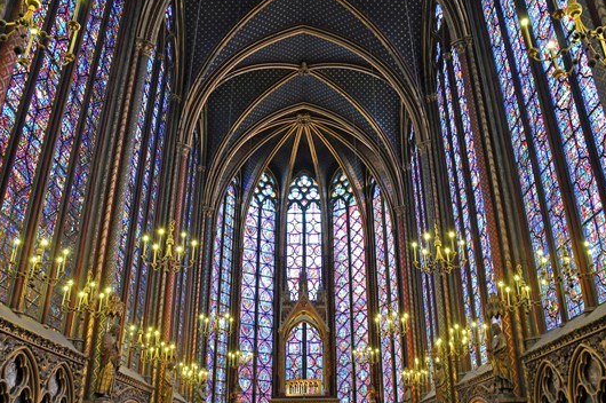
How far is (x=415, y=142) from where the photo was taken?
79.0 feet

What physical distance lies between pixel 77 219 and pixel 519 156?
1158 cm

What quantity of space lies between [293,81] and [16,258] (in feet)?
65.1

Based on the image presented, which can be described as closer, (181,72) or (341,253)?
(181,72)

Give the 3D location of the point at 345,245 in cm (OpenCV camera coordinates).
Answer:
(256, 263, 3345)

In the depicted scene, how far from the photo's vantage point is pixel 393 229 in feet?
96.9

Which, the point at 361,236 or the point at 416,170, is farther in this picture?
the point at 361,236

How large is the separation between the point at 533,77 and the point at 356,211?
20819 mm

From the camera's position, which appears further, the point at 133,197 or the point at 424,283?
the point at 424,283

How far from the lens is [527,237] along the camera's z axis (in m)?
14.1

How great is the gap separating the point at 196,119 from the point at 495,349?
15.4 m

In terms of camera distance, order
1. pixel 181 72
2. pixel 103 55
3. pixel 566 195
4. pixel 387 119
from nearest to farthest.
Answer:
1. pixel 566 195
2. pixel 103 55
3. pixel 181 72
4. pixel 387 119

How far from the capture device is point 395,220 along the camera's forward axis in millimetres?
29593

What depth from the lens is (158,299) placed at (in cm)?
1948

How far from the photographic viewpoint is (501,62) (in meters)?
16.1

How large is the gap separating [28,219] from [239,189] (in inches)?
859

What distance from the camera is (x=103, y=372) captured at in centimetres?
1328

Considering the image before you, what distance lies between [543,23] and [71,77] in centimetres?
1124

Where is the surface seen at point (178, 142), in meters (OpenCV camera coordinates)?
(-5.00, -2.37, 22.66)

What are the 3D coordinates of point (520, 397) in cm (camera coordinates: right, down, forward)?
(509, 458, 1302)

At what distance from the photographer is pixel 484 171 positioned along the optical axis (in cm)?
1553

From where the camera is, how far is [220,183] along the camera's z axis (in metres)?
30.2

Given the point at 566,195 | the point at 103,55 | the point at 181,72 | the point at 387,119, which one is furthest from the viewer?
the point at 387,119
